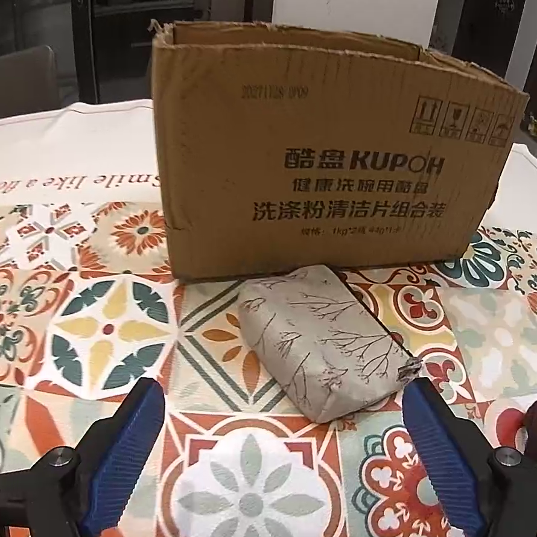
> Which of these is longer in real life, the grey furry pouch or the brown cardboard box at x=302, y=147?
brown cardboard box
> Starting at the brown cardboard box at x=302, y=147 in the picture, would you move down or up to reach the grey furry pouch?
down
